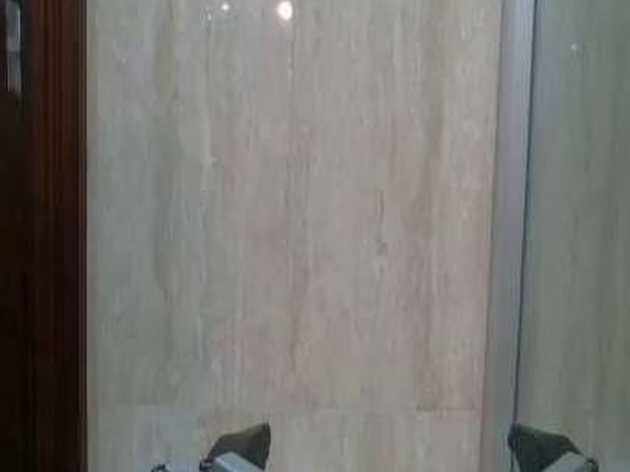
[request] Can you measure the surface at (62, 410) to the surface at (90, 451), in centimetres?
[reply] ~5.3 centimetres
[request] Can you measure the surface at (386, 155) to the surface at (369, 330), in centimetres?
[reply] ~16.7 centimetres
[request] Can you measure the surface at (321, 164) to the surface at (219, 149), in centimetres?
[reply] ~12.4 centimetres
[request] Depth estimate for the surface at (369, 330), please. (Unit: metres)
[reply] ~0.630 metres
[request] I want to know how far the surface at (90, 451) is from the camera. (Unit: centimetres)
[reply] ~62.8 centimetres
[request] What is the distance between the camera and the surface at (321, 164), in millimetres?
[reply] ~627 millimetres
